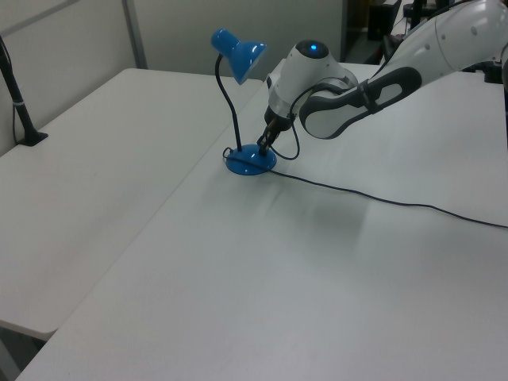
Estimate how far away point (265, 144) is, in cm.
120.0
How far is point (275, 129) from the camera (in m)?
1.18
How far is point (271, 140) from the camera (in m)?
1.24
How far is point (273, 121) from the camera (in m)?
1.17
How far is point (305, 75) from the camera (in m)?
1.03
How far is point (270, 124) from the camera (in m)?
1.18
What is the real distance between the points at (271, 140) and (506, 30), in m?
0.59
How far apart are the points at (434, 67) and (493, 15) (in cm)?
12.5
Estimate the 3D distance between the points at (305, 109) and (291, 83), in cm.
8.5
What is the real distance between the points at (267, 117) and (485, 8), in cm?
52.1
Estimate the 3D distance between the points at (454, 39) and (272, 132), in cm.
47.5
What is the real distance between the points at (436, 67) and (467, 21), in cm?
9.1
